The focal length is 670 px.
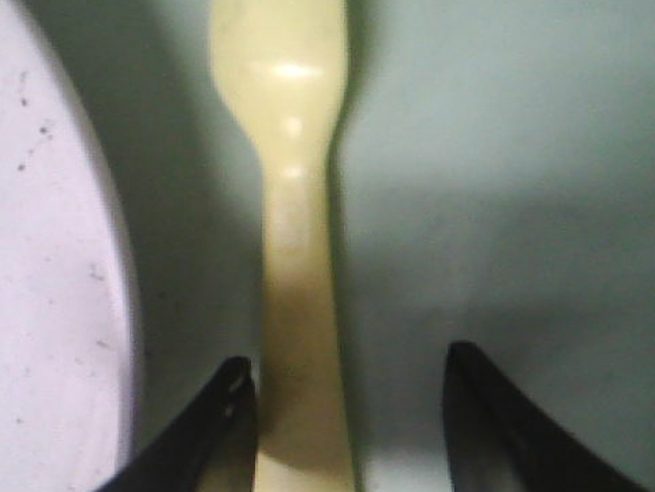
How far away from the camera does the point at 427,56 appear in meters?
0.11

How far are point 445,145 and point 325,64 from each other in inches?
1.01

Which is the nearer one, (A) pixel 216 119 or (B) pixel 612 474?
(B) pixel 612 474

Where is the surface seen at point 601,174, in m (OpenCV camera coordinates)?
(0.046, -0.012, 0.112)

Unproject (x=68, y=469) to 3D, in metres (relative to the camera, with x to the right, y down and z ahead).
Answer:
(-0.050, 0.043, 0.134)

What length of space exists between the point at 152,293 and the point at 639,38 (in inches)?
3.83

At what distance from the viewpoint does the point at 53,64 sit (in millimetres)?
98

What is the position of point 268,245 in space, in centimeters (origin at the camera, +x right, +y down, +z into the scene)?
(-1.0, 0.0, 11.8)

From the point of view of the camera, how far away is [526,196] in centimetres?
11.5

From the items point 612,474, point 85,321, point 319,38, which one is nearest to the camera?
point 612,474

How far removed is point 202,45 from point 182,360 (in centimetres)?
6.0

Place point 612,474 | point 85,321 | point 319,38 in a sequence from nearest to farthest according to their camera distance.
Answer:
point 612,474 → point 319,38 → point 85,321

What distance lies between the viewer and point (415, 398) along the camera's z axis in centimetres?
12.6

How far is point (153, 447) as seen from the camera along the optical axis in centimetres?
8.6

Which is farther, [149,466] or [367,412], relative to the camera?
[367,412]

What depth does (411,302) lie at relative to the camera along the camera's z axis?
123 millimetres

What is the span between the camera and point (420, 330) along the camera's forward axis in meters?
0.12

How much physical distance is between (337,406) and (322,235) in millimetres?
31

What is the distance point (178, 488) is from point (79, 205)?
0.06 meters

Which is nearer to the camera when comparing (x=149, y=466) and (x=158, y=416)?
(x=149, y=466)

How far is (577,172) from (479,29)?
2.9cm

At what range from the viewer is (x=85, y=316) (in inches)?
5.05

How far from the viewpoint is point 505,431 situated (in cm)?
8.5
